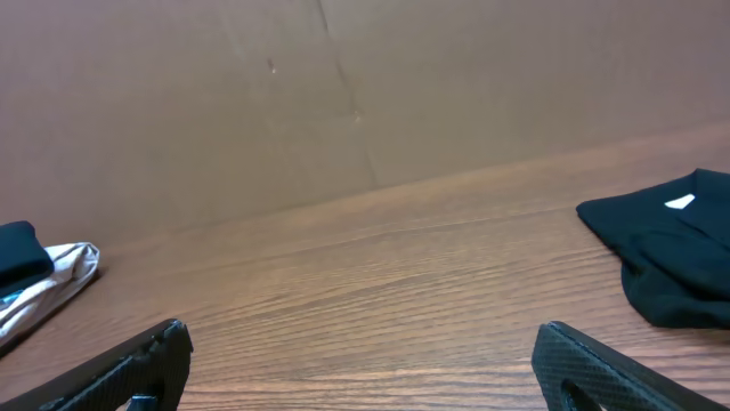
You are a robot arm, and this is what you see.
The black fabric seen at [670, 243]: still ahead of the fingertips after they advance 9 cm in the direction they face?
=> yes
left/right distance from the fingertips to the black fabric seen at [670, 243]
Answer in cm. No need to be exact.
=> right: 26
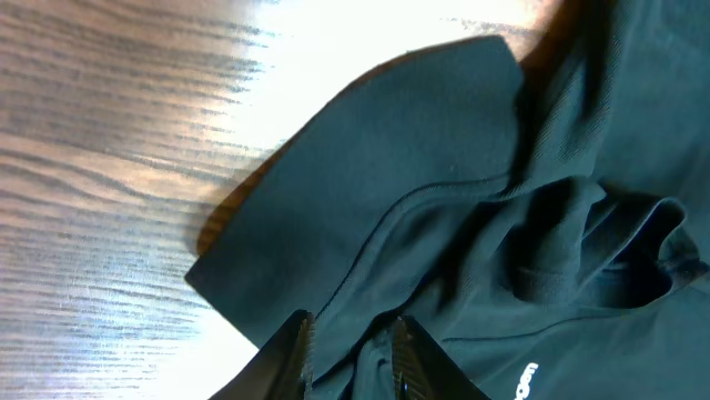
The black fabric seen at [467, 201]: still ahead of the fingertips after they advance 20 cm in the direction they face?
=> no
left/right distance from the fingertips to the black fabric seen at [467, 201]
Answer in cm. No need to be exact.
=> right: 5
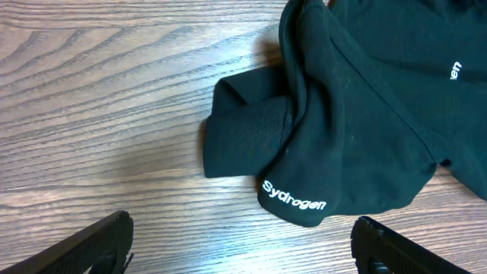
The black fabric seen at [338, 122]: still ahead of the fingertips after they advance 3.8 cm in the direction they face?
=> yes
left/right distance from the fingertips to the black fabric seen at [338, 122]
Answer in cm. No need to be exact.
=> right: 6
